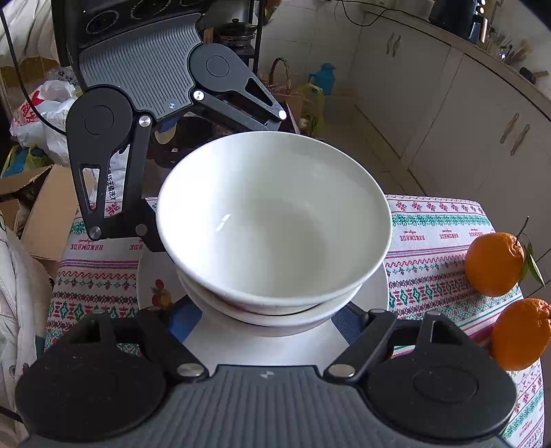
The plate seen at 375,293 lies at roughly 17.9 cm from the camera.
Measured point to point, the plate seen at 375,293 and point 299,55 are 166.7 cm apart.
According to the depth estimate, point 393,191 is 118.8 cm from the camera.
